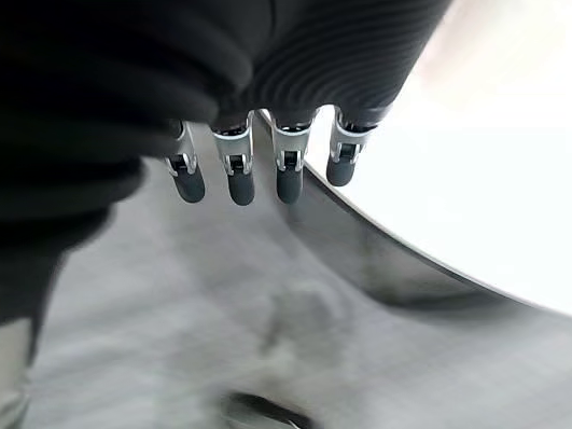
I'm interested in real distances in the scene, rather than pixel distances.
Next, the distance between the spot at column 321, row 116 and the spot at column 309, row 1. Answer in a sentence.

Measured in 3D, the distance from the spot at column 321, row 116 to the spot at column 309, row 1 is 22.3 cm.

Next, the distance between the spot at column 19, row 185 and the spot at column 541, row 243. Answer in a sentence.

Measured in 3D, the distance from the spot at column 19, row 185 to the spot at column 541, row 243 is 27.0 cm.

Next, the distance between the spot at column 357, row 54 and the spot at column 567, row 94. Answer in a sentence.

Measured in 3D, the distance from the spot at column 357, row 54 to the spot at column 567, row 94 is 24.3 cm.

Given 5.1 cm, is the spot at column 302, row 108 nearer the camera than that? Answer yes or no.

no

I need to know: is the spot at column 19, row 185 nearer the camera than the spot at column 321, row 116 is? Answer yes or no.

yes

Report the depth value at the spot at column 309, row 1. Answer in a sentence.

In camera coordinates, the spot at column 309, row 1 has a depth of 5.2 cm.

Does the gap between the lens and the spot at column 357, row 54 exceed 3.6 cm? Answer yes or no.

yes

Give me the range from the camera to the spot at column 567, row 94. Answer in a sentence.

In this image, the depth of the spot at column 567, row 94 is roughly 23.2 cm.

